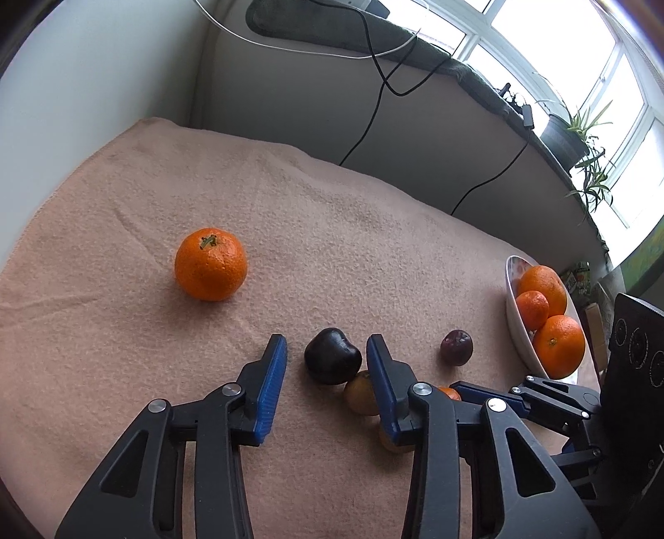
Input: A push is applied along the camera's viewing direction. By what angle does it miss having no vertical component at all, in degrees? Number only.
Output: 47
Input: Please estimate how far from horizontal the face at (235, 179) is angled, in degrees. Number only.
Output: 0
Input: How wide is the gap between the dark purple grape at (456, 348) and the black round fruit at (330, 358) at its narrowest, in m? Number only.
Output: 0.070
